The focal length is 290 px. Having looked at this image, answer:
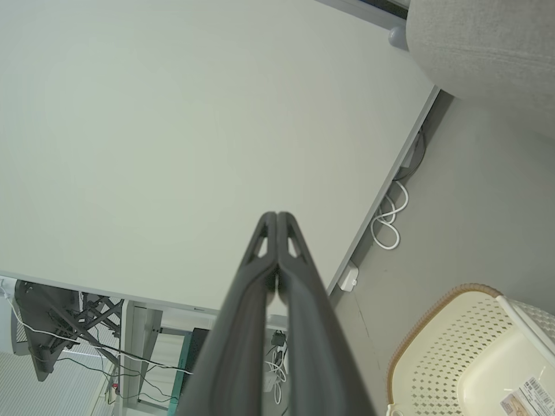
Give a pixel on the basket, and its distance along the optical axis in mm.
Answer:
(489, 353), 473 mm

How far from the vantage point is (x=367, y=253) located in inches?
37.13

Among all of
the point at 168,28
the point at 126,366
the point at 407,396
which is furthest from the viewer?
the point at 126,366

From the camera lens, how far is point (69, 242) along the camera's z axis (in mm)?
830

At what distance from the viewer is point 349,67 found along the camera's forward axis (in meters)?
0.645

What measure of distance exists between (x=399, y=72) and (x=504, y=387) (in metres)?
0.659

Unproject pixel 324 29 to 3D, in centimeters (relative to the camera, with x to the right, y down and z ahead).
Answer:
(10.2, -38.8, 60.3)

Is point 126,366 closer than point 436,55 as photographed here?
No

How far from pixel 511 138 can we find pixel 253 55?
55.9 cm

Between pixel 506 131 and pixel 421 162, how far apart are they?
0.240m

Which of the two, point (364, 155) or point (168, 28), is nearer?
point (168, 28)

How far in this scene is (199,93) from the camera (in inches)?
25.65

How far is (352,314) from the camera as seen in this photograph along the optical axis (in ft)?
3.085

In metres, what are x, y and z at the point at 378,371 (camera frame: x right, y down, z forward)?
(0.275, 0.444, 0.756)

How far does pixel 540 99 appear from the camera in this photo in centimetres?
20.0

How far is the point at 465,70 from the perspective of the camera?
270 millimetres

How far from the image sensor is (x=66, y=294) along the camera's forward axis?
3.536 ft

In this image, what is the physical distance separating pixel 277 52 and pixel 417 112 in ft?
1.250
